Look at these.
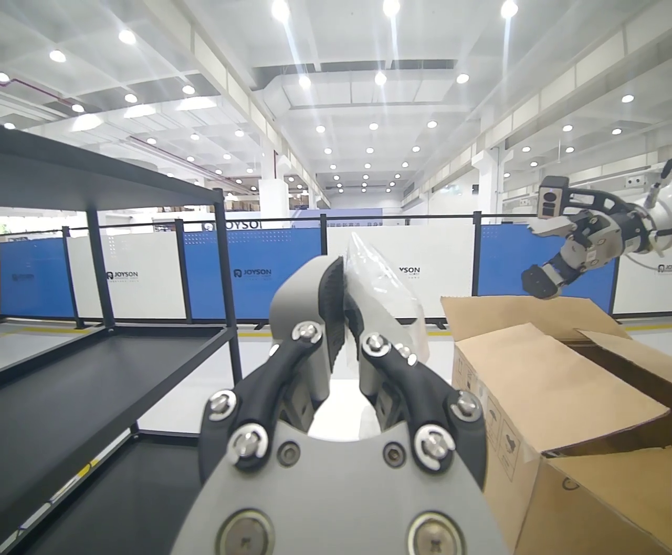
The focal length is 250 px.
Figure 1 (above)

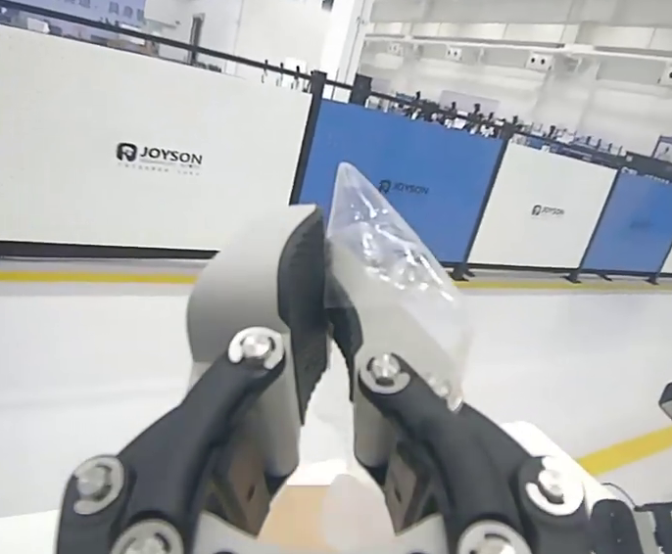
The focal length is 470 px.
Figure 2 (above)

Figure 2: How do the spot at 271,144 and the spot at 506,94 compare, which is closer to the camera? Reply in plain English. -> Pretty sure it's the spot at 271,144.
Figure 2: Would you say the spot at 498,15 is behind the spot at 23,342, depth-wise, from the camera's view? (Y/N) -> Y.
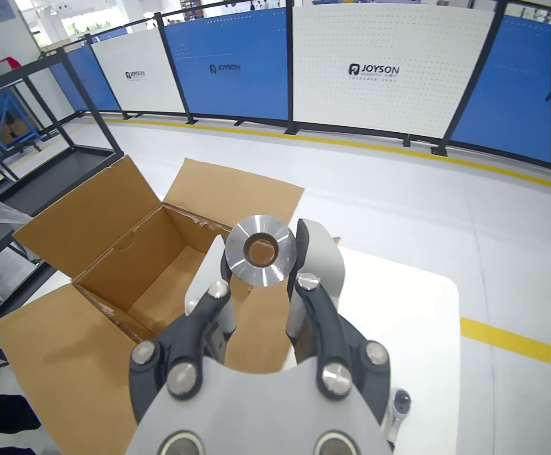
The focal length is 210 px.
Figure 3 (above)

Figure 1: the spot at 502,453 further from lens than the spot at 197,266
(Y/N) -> N.
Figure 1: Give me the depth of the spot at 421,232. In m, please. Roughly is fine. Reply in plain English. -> 2.4 meters or so.
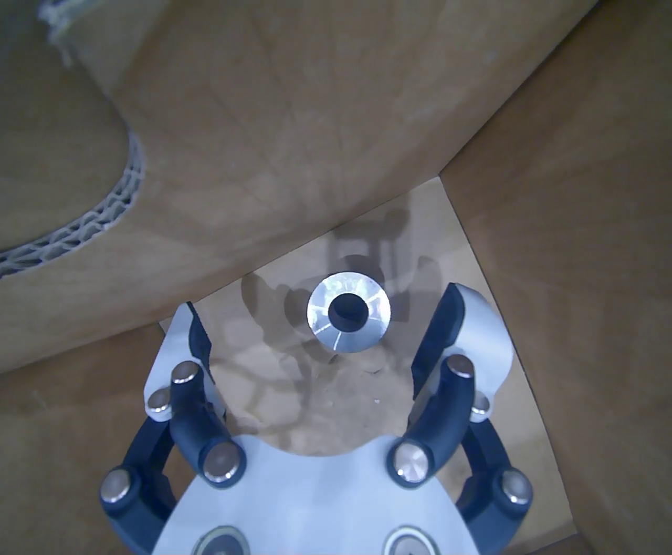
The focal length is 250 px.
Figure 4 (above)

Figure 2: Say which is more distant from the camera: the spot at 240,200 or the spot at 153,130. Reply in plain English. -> My answer is the spot at 240,200.
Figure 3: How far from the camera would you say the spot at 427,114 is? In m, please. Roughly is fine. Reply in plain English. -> Somewhere near 1.7 meters.
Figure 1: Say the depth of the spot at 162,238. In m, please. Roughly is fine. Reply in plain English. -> About 2.5 meters.
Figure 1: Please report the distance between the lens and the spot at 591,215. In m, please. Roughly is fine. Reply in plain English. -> About 0.3 meters from the camera.
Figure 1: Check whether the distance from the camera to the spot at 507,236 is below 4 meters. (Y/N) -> Y.
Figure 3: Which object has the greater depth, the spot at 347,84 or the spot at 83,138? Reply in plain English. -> The spot at 83,138, I'd say.
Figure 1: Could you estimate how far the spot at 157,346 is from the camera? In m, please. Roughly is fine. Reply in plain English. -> I'd estimate 0.6 meters.
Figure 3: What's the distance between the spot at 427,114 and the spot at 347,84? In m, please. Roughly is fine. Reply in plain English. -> Around 0.8 meters, point to point.
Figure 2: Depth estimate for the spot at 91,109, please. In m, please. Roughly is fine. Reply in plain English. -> The spot at 91,109 sits about 2.0 meters away.
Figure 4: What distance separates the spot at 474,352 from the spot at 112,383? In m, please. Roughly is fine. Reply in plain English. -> It's about 0.2 meters.
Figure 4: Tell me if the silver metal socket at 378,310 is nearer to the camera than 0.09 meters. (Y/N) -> N.
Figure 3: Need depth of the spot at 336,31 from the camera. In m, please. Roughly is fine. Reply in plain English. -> Roughly 1.5 meters.
